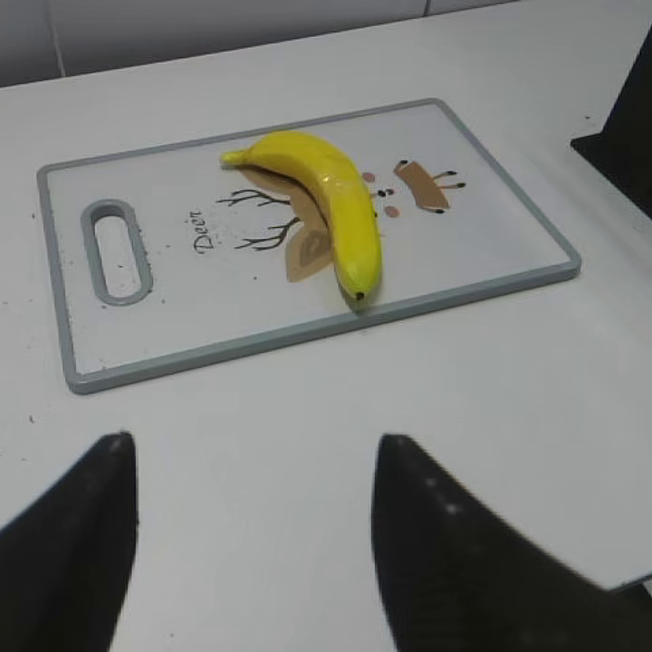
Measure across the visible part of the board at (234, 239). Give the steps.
Real size ≈ 36.4 cm
Endpoints: (51, 283), (509, 175)
Size in the image = √((509 - 51)² + (283 - 175)²) = 471 px
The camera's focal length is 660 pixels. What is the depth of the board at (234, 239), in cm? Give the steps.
Depth = focal length · real size / size in the image = 660 · 36.4 / 471 = 51.0 cm
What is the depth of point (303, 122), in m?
0.584
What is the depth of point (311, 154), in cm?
50.5
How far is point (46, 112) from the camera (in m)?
0.602
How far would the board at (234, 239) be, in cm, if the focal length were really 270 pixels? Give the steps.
Depth = focal length · real size / size in the image = 270 · 36.4 / 471 = 20.9 cm
